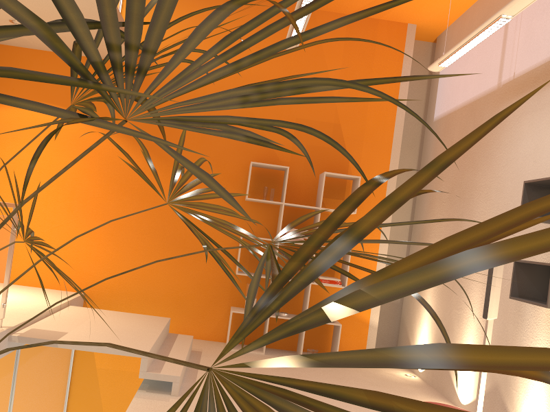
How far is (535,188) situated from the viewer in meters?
4.09

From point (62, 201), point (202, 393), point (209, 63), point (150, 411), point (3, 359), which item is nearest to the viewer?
point (202, 393)

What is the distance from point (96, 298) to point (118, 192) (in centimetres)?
120

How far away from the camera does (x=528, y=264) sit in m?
4.08

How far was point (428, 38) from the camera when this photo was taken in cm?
743

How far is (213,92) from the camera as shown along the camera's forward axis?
6.82 metres

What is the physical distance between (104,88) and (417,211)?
21.2 feet

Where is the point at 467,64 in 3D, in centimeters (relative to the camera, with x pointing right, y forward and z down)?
(193, 620, -142)

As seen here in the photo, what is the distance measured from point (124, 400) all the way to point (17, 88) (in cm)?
363

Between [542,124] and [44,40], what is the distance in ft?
14.0

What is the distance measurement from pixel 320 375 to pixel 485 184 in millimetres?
2317

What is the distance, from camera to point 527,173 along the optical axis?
4.61 m

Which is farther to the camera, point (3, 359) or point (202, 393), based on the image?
point (3, 359)

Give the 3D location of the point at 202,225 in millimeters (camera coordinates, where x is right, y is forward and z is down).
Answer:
(-804, 6758, 215)

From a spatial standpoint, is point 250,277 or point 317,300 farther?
point 317,300

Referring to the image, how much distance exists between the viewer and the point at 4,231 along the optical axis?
4090 mm

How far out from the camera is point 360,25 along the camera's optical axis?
697cm

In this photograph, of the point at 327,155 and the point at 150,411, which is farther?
the point at 327,155

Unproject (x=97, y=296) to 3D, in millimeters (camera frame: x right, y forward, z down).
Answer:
(-1960, 6641, 999)

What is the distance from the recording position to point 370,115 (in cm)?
694

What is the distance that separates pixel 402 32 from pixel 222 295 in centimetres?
360

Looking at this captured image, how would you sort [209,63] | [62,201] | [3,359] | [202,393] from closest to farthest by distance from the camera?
[202,393]
[209,63]
[3,359]
[62,201]

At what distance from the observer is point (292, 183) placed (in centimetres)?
685
